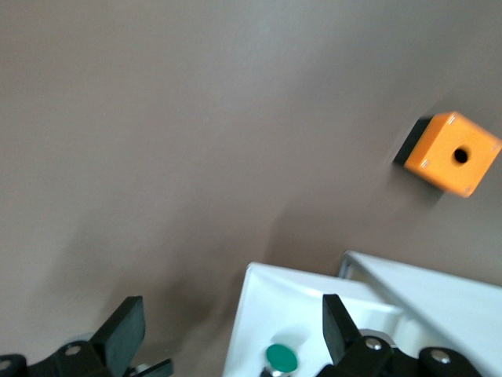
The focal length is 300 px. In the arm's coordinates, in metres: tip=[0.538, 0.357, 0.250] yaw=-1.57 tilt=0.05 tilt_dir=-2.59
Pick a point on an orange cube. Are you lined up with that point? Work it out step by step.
Orange cube: pixel (451, 152)
Going straight down, the gripper lands at: (238, 204)
Offset right in the image ≈ 0.253 m
Offset up in the image ≈ 0.069 m
Image right, in the arm's axes = (cos(yaw), sin(yaw)) = (cos(-1.57), sin(-1.57)) = (0.001, -1.000)
Image up, in the arm's axes = (-sin(yaw), cos(yaw)) = (1.000, 0.001)
Move = offset right × image right + offset up × image up = 0.253 × (0.001, -1.000) + 0.069 × (1.000, 0.001) = (0.069, -0.253) m
Target = tip + move = (0.538, 0.357) + (0.069, -0.253) = (0.607, 0.104) m
Distance to move = √(0.069² + (-0.253)²) = 0.262 m
Lined up (within 0.02 m)? 0.262 ≥ 0.02, so no
